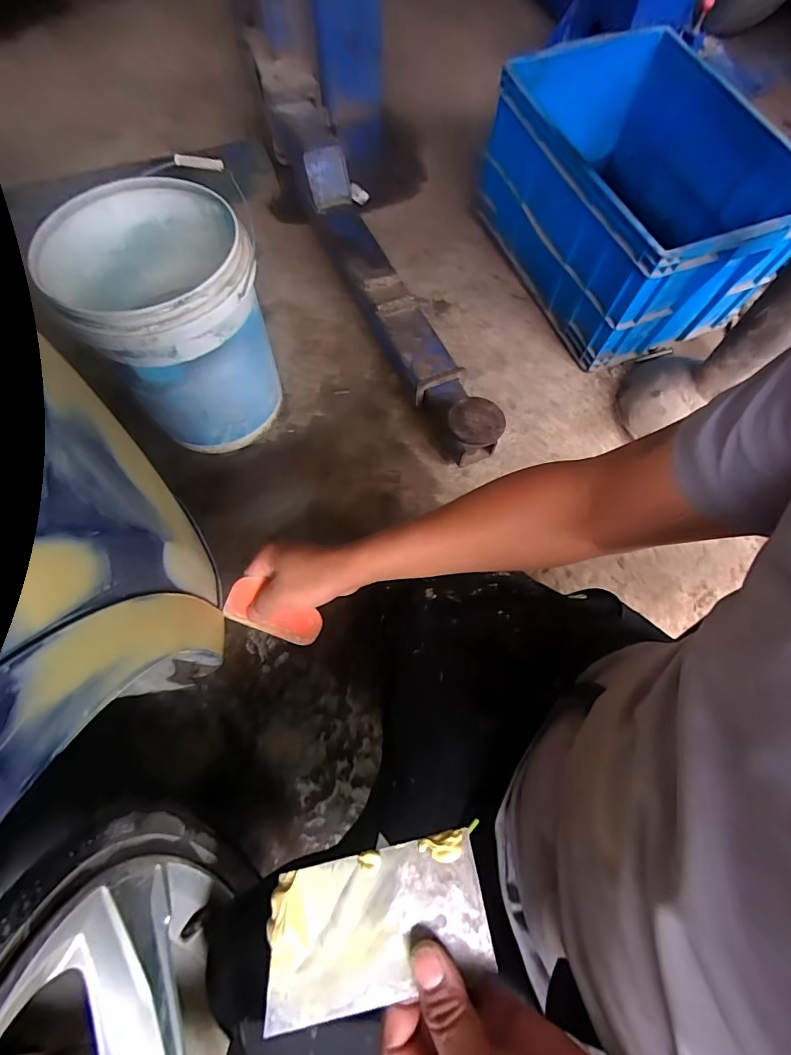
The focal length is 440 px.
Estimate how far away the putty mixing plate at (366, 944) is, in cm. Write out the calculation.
Endpoints: (477, 822), (264, 1039)
Physical size ~ 17.0 cm
Apparent size = sqrt((477 - 264)**2 + (1039 - 822)**2) = 304 px
Distance = focal length * physical size / apparent size = 440 * 17.0 / 304 = 24.6 cm
